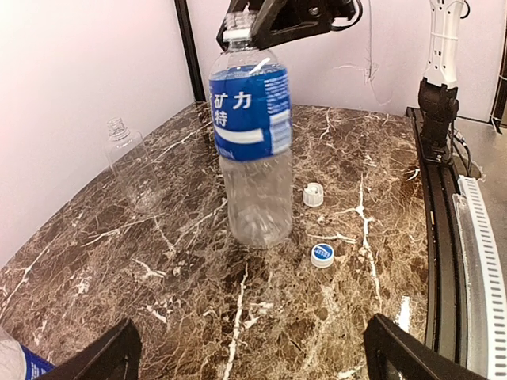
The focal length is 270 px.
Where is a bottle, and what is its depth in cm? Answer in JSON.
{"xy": [249, 81], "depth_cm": 16.5}
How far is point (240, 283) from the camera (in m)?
0.334
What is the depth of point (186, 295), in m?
0.326
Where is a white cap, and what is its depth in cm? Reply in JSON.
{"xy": [314, 190], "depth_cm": 42.3}
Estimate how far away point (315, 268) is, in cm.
33.5
